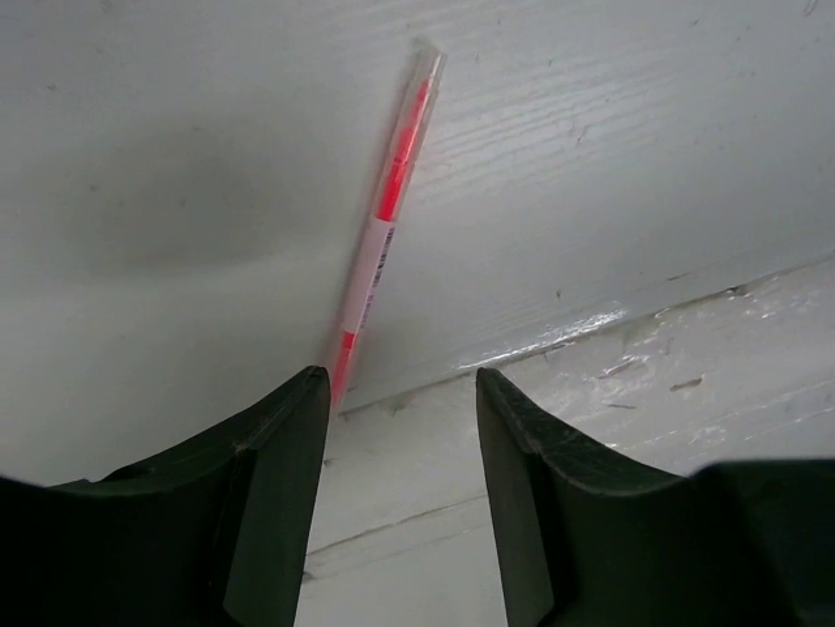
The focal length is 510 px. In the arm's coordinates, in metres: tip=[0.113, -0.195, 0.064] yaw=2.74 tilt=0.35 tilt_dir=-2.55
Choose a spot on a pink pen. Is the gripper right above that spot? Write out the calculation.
Pink pen: at (422, 92)
Where the gripper would land: (376, 282)
Error right in the picture ≈ 0.018 m
Error up in the picture ≈ 0.067 m
Picture right, in the arm's axes = (cos(yaw), sin(yaw)) = (cos(2.74), sin(2.74)) = (-0.920, 0.391)
Picture up, in the arm's axes = (-sin(yaw), cos(yaw)) = (-0.391, -0.920)
Move = error right * picture right + error up * picture up = 0.018 * (-0.920, 0.391) + 0.067 * (-0.391, -0.920) = (-0.043, -0.055) m
Goal = tip + move = (0.113, -0.195) + (-0.043, -0.055) = (0.070, -0.250) m
Distance to move = sqrt((-0.043)^2 + (-0.055)^2) = 0.070 m
Lined up (within 0.02 m)? 0.070 >= 0.02, so no
